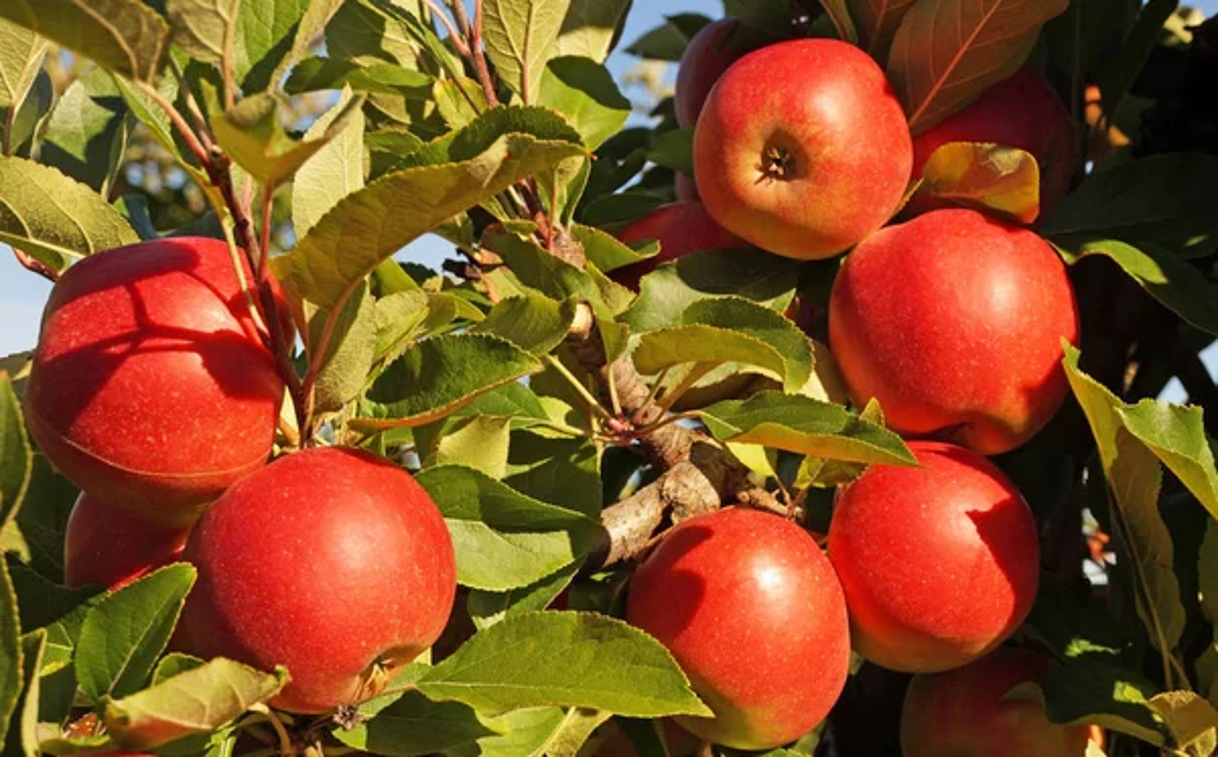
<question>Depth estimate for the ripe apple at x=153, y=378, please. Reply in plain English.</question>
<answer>About 0.549 metres.</answer>
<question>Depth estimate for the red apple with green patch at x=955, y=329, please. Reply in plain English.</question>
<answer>About 0.689 metres.</answer>
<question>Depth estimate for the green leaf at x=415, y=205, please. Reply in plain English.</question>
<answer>About 0.520 metres.</answer>
